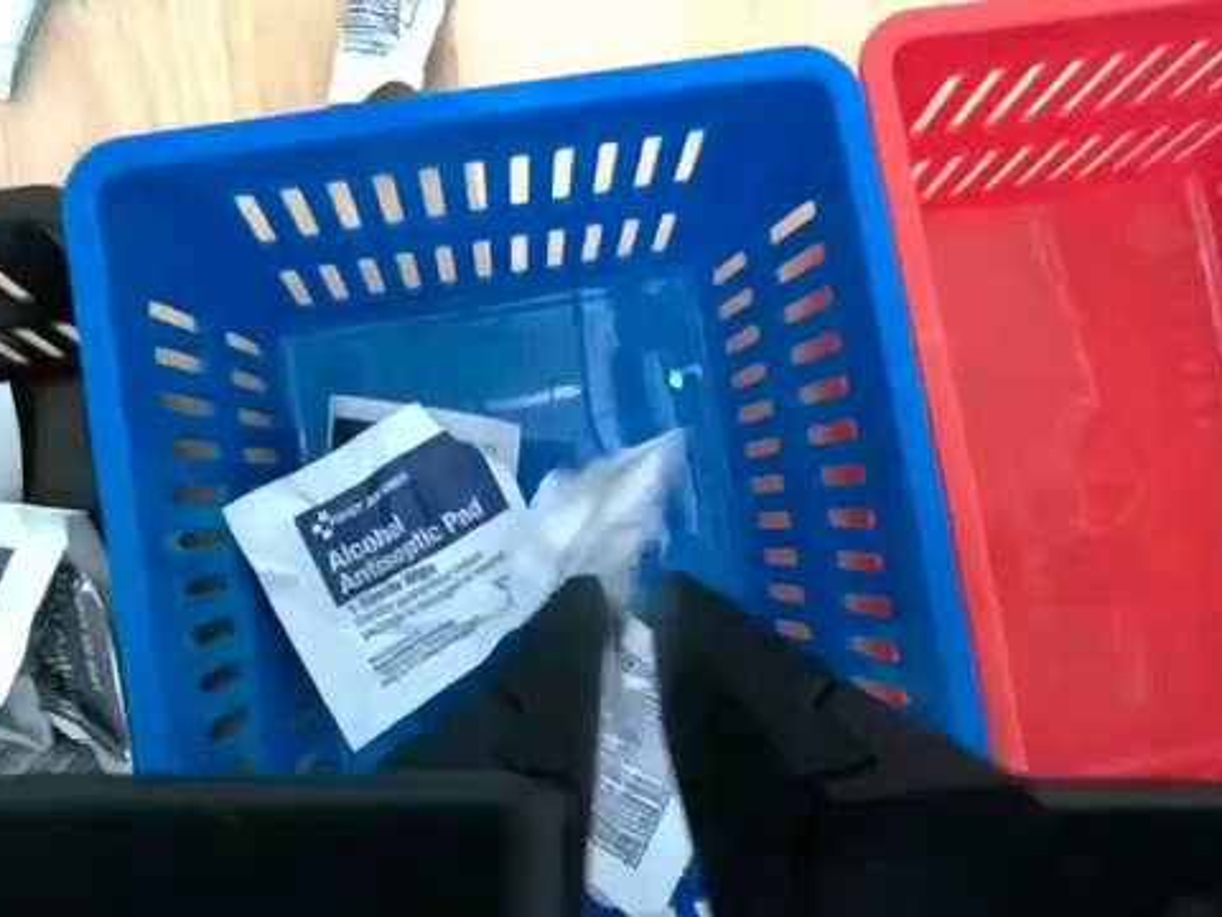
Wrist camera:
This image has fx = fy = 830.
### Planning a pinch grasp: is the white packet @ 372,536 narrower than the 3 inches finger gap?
yes

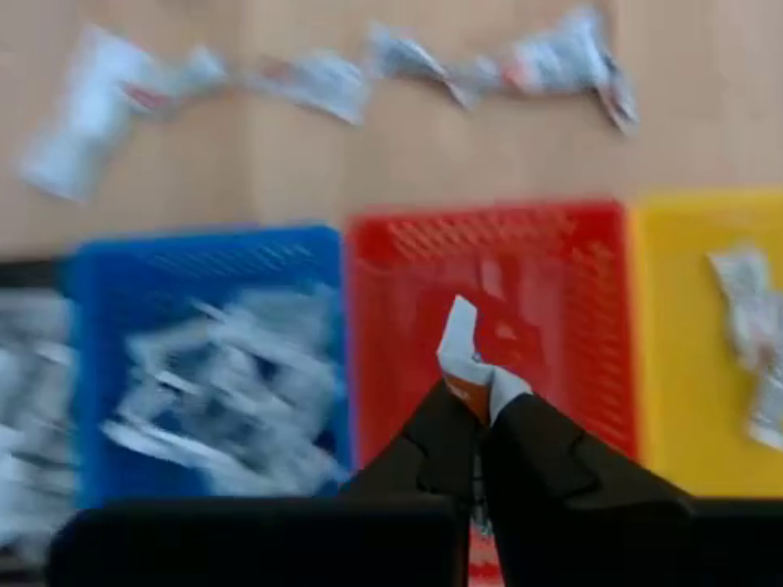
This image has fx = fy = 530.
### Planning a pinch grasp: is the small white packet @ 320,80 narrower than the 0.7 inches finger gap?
no

